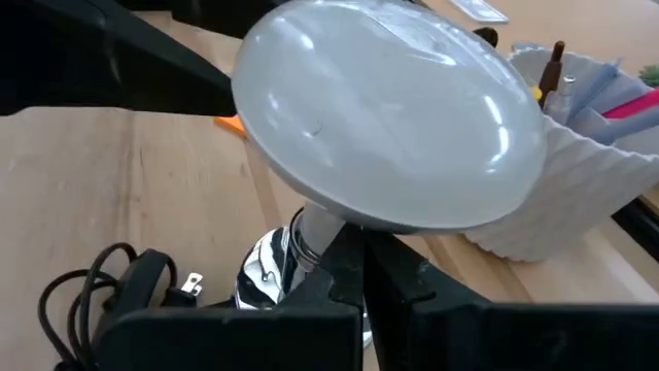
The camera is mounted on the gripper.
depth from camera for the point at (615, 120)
Roughly 22.9 cm.
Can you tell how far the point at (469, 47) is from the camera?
Roughly 10.3 cm.
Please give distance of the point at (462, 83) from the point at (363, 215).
Roughly 4.8 cm.
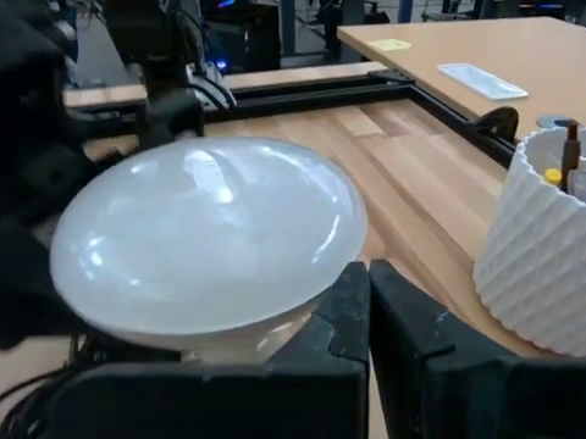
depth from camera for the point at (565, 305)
Roughly 22.6 cm.
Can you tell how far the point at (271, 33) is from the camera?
Roughly 248.8 cm.
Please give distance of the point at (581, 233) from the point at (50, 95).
Roughly 26.7 cm.
